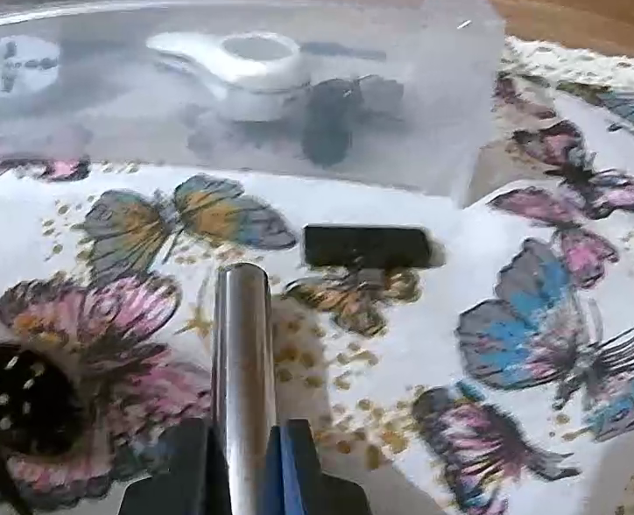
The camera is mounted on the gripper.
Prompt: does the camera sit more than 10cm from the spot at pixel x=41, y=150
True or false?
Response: True

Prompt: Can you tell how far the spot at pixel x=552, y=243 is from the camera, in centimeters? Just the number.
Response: 19.3

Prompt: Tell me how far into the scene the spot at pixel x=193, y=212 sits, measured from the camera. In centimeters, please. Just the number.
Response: 19.4

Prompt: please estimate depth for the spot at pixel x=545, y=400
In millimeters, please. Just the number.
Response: 141

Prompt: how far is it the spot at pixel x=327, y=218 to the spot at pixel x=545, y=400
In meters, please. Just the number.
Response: 0.100

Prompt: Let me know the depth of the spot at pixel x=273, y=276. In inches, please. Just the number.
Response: 6.8

